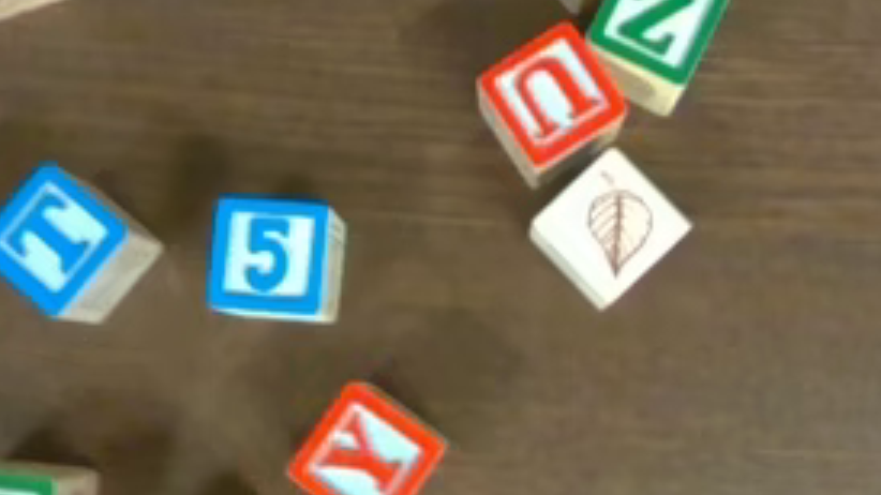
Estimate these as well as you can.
Q: What's the straight distance from the blue-printed cube located at <278, 255> over to the red-printed block located at <371, 454>? Reply in plain English.
A: Looks like 58 mm.
Q: 19 mm of clearance, enough for the blue-printed cube located at <278, 255>?
A: no
Q: I'd like the distance from the camera to the red-printed block located at <371, 454>. Reply in plain English.
A: Estimated at 271 mm.
Q: What's the distance to the blue-printed cube located at <278, 255> from the camera position? Reply in plain English.
A: 276 mm from the camera.
